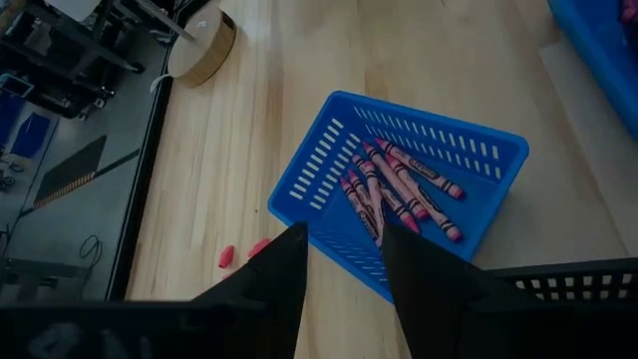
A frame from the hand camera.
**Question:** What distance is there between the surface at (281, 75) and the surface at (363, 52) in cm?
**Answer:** 12.0 centimetres.

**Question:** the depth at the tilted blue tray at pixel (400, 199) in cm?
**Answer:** 25.5 centimetres.

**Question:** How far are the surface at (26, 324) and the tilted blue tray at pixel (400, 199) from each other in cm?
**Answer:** 24.0 centimetres.

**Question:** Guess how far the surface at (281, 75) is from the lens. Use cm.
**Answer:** 41.6 centimetres.

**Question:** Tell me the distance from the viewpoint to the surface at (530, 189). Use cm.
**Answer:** 21.0 centimetres.

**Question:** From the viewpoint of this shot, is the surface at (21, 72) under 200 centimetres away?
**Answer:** No.

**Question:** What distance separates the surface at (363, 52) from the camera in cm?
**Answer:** 34.5 centimetres.

